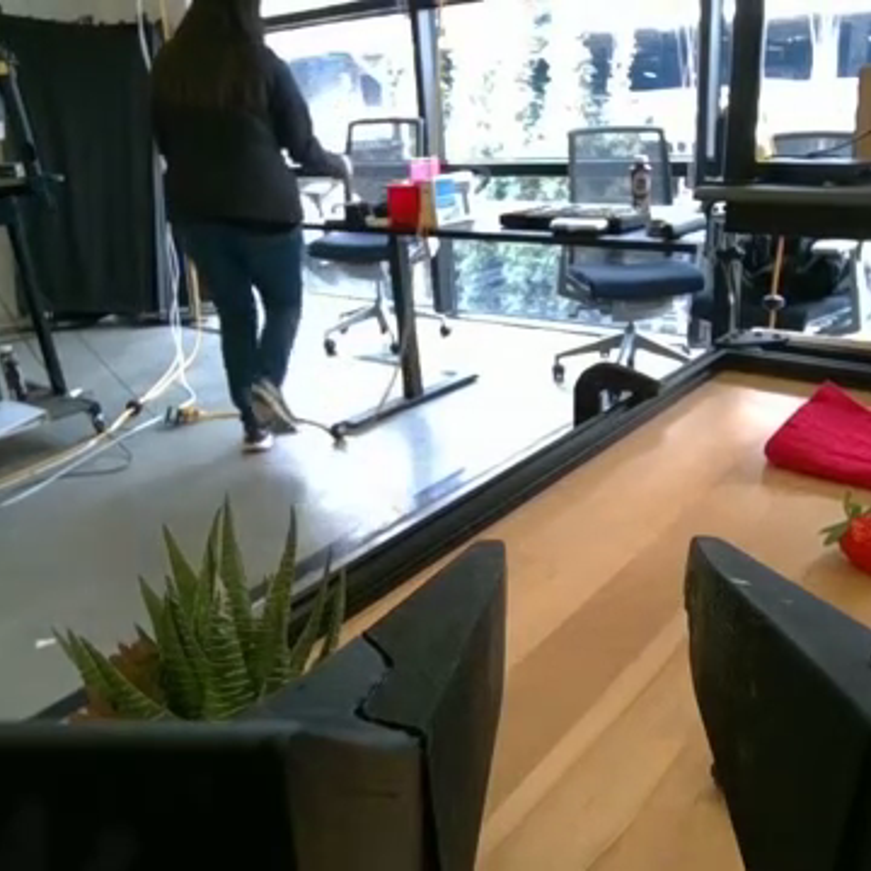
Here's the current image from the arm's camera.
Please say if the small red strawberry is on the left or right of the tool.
right
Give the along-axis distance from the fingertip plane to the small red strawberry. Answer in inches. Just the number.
12.4
